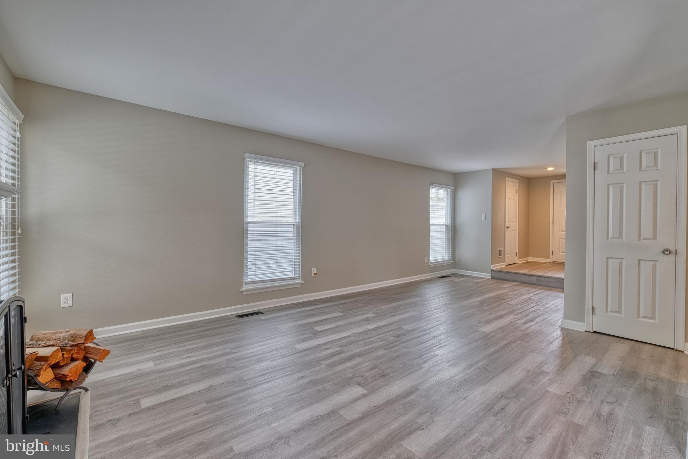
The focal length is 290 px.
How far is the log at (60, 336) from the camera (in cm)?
192.5
